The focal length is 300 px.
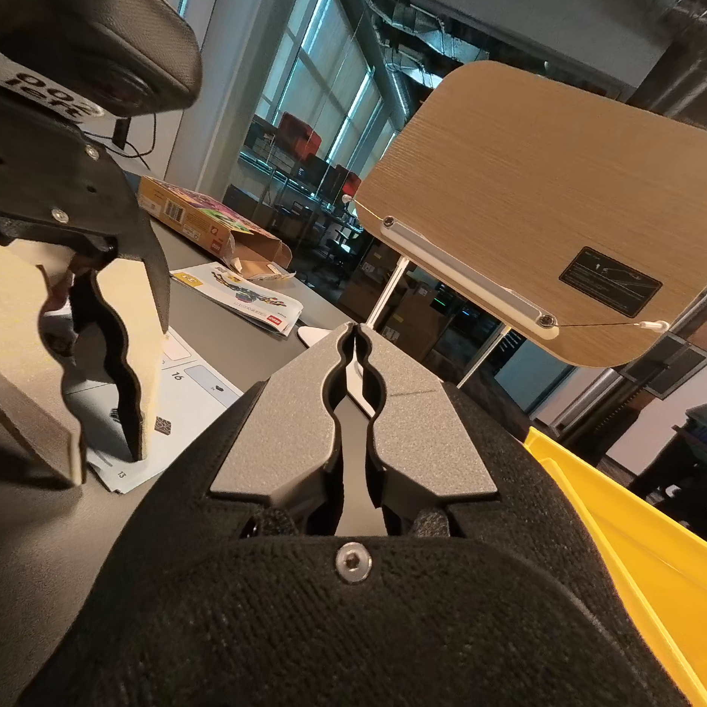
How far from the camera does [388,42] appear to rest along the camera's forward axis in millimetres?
3464

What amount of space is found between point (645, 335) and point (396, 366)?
28.5cm

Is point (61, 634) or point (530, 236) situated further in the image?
point (530, 236)

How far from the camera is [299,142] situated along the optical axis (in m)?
3.65

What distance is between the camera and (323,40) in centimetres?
371.3

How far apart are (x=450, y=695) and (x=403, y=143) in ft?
1.45

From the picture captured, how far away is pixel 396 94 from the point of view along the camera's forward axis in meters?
4.65

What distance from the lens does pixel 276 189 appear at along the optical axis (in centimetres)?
408.9

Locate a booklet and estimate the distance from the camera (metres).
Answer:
[241, 296], 0.367 metres

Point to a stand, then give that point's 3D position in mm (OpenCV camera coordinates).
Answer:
[542, 195], at (191, -160, 304)

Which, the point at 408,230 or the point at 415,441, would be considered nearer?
the point at 415,441

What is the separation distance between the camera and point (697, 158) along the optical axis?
0.873ft

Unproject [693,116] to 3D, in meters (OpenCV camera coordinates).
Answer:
(2.404, -1.675, 2.108)

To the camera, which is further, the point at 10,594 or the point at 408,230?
the point at 408,230

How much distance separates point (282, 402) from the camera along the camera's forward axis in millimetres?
89

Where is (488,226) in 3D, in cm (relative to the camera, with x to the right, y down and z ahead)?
(14.2, -13.3, 31.6)

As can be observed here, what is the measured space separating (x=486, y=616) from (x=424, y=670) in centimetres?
1.1

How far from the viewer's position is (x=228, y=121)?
115.55 inches

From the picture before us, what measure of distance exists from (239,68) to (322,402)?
12.649 ft
